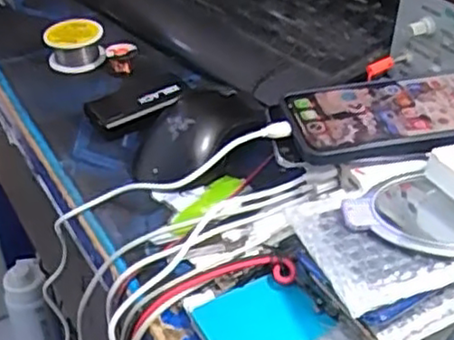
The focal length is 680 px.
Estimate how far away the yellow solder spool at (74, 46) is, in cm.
65.3
